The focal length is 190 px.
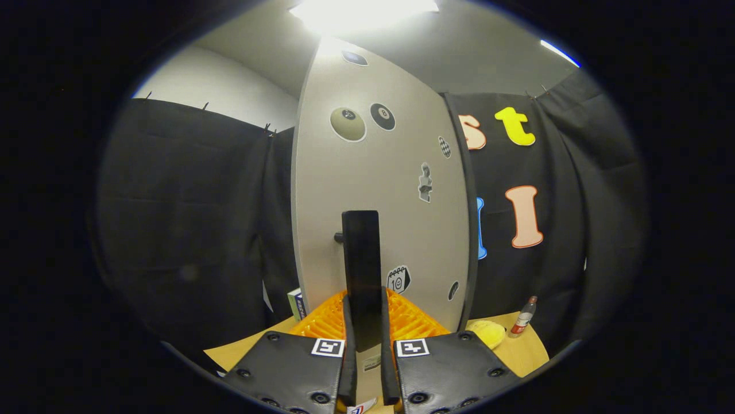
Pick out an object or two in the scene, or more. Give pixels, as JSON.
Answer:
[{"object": "shoe cabinet door", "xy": [390, 190]}, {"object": "yellow dish", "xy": [488, 332]}, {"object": "small bottle", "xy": [524, 316]}, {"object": "dark upright handle", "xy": [362, 269]}, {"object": "orange rack", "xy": [414, 319]}]

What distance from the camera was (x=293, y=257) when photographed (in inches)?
28.20

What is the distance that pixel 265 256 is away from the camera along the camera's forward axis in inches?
29.48
